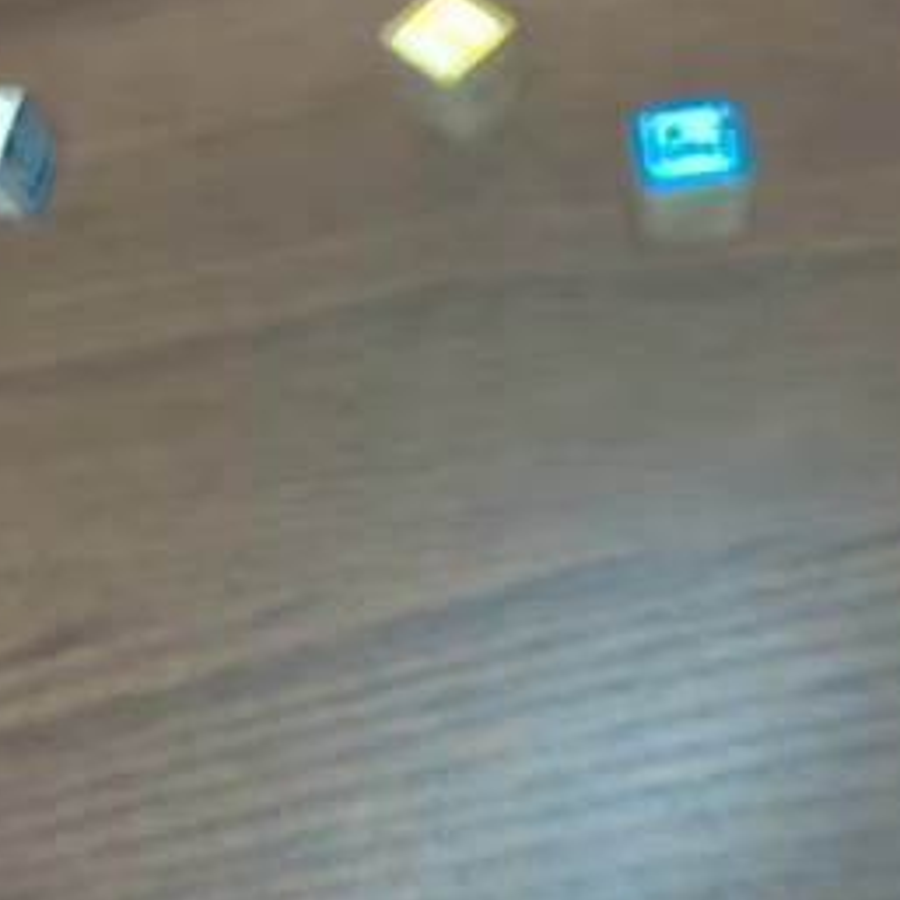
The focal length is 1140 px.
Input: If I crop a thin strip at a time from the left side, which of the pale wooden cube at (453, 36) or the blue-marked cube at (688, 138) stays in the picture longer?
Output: the blue-marked cube
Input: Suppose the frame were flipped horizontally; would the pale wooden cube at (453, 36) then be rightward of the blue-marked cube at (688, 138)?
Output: yes
